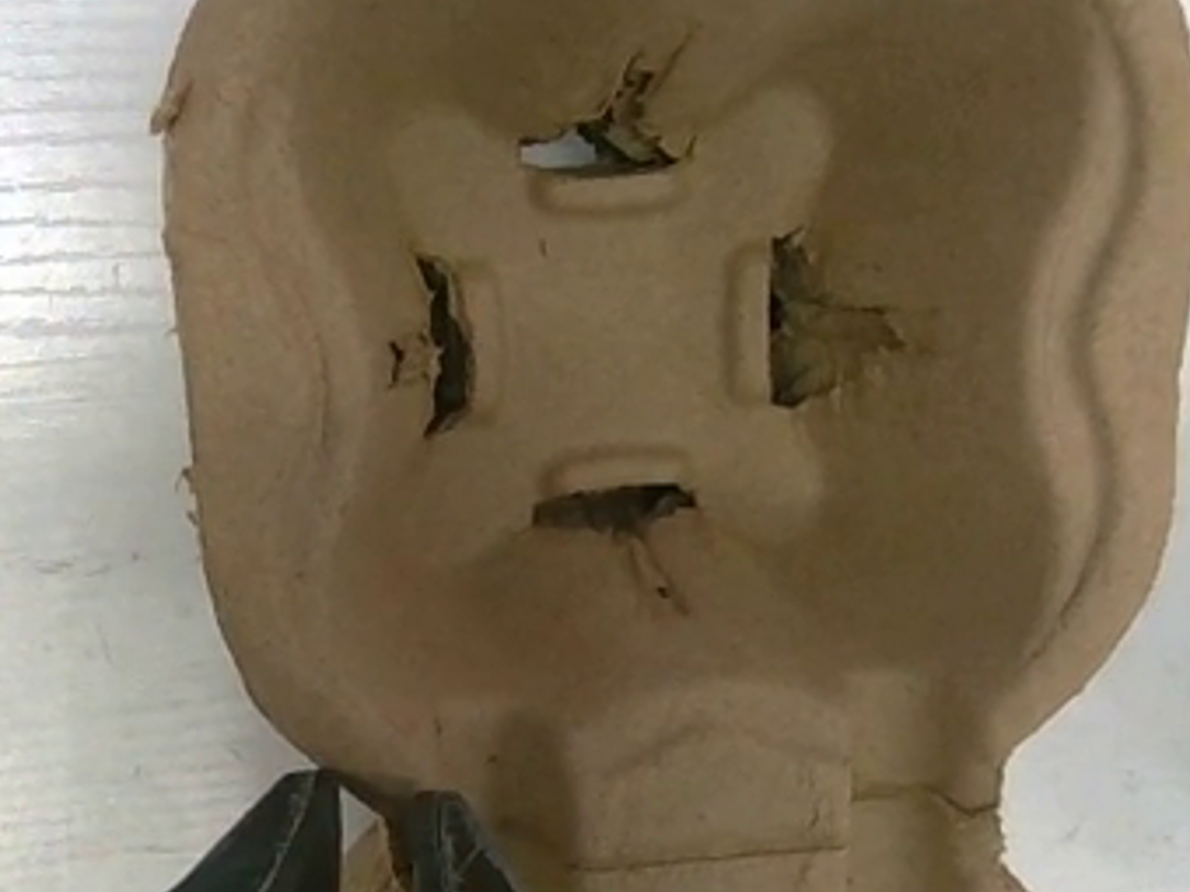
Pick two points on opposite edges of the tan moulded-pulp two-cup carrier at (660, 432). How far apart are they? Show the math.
Actual size ≈ 10.3 cm
Endpoints: (194, 428), (1174, 438)
Size in pixels = sqrt((1174 - 194)^2 + (438 - 428)^2) = 980 px
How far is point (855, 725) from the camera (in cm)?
15.5
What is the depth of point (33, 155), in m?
0.190
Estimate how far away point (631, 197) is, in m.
0.165
